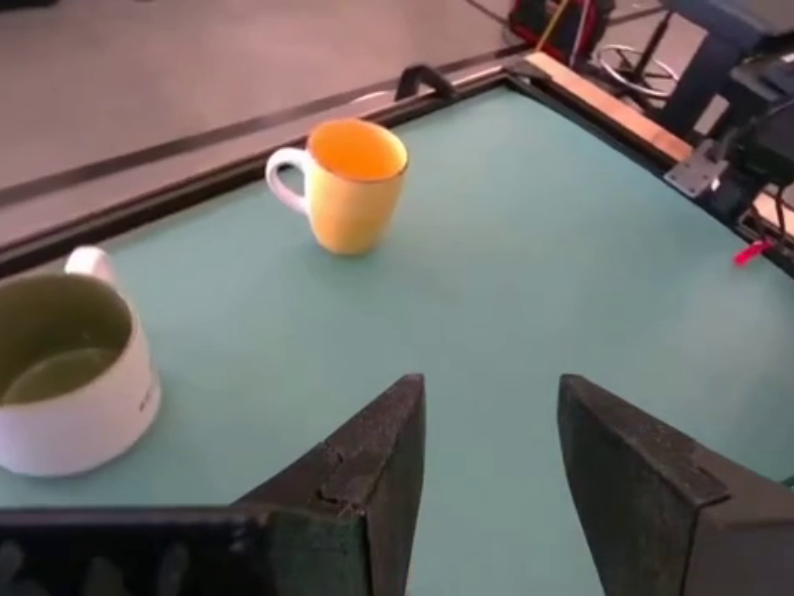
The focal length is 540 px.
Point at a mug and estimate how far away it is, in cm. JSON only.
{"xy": [40, 370], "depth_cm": 36.4}
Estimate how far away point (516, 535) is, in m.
0.39
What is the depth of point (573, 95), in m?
0.85
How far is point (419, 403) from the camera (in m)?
0.09
